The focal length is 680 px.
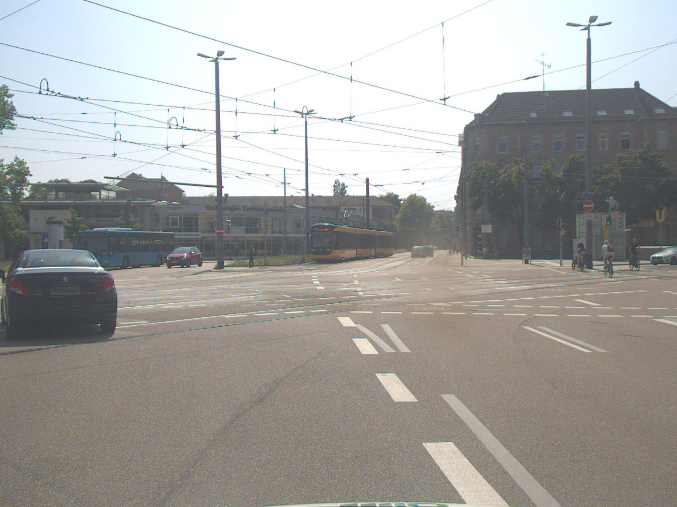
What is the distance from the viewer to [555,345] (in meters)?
10.7

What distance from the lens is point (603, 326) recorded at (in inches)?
520

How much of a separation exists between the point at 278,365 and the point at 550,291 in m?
14.5

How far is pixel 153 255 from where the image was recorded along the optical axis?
58.0 metres

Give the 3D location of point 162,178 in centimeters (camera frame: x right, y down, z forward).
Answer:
(-1207, -495, 4723)

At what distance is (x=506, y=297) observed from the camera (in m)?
19.4

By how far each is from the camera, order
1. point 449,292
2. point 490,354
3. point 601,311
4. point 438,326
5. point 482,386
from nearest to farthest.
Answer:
1. point 482,386
2. point 490,354
3. point 438,326
4. point 601,311
5. point 449,292

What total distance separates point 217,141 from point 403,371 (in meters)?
39.6

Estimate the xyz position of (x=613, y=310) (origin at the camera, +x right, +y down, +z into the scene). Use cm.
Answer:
(656, 130, 1612)

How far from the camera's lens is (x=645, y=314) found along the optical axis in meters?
15.5

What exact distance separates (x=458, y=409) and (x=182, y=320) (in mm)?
8522

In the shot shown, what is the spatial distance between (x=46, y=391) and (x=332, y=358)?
3.75m

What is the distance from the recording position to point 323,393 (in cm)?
760

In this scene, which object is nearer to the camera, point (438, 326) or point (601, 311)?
point (438, 326)

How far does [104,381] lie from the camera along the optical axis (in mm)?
7756

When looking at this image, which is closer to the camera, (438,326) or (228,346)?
(228,346)

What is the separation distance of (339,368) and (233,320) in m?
5.29

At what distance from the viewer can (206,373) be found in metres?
8.31

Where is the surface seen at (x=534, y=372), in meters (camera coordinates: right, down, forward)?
(2.48, 1.43, 8.59)

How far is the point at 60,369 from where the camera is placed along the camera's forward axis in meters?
8.37

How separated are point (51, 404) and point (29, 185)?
222 feet

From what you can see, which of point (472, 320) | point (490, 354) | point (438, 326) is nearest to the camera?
point (490, 354)

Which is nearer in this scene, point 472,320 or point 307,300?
point 472,320
